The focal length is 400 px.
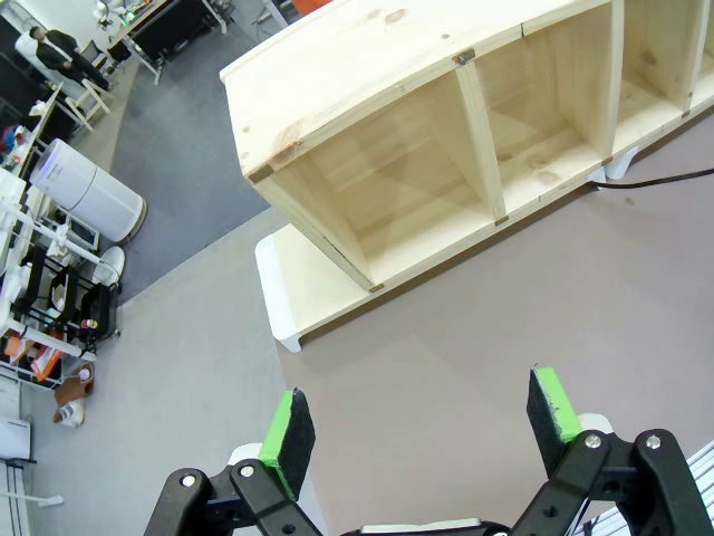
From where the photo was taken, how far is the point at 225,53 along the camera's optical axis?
9.966 feet

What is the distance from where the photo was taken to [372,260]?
1.820 ft

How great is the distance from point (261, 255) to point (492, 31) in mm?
499

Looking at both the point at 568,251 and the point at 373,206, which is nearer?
the point at 568,251

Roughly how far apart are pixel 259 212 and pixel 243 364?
77.4cm

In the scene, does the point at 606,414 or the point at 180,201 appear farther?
the point at 180,201

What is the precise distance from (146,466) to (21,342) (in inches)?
45.65

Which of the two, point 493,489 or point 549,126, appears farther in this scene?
point 549,126

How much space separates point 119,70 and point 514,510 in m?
6.183

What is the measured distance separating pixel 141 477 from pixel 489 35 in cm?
219.8

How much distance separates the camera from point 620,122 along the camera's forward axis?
476 mm

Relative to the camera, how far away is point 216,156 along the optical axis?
7.783 feet

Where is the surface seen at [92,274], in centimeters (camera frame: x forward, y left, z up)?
(240.1, 184.8, -0.1)

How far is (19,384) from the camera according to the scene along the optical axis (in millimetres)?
2540

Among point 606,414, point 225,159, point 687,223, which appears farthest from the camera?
point 225,159

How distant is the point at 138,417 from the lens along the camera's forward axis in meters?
1.819

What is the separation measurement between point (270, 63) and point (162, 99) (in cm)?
359.2

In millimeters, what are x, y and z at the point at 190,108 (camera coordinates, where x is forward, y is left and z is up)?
(2837, 1322, 1309)

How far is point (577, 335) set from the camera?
1.533 ft

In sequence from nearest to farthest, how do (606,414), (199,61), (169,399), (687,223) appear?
(606,414)
(687,223)
(169,399)
(199,61)

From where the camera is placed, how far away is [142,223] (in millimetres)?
2456

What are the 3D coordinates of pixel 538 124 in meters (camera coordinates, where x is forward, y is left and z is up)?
(0.531, -0.270, 0.222)

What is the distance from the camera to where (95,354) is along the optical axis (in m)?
2.174
